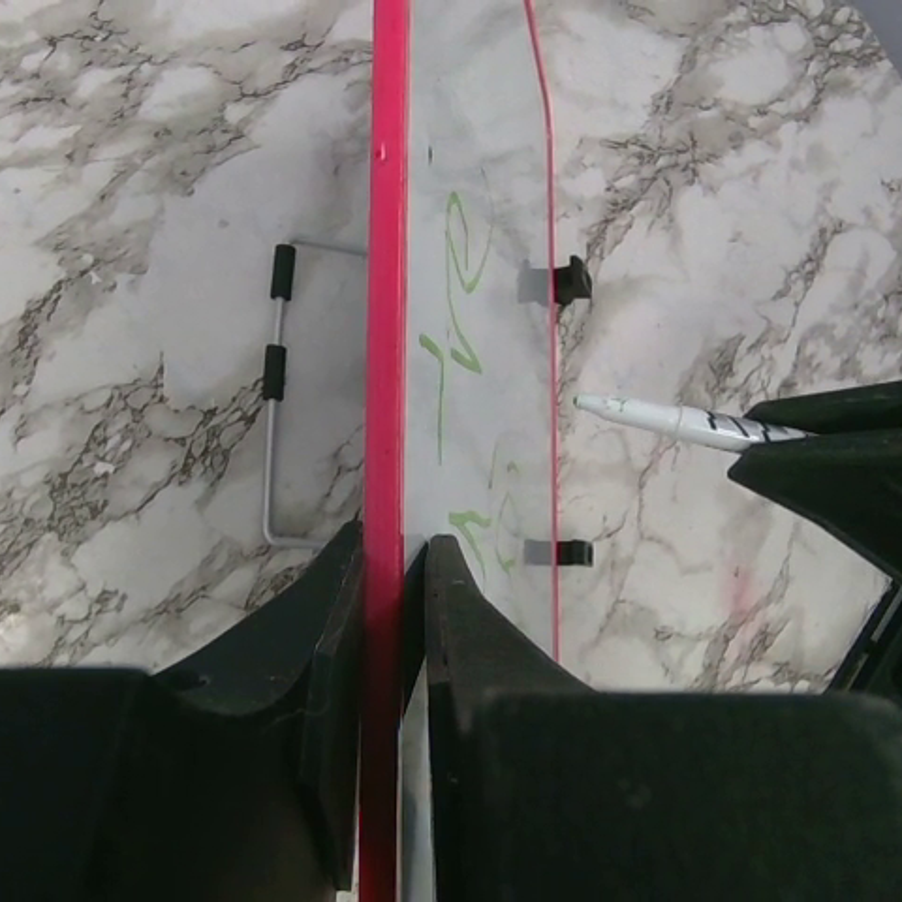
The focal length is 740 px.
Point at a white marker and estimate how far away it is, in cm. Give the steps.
Pixel: (688, 423)
Edge pixels: (575, 401), (768, 441)
Size in the image = √((768 − 575)² + (441 − 401)²) = 197 px
Physical size ≈ 5.4 cm
Distance from the camera = focal length × physical size ÷ size in the image = 740 × 5.4 ÷ 197 = 20.3 cm
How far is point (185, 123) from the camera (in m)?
0.353
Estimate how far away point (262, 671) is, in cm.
7.8
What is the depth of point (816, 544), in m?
0.490
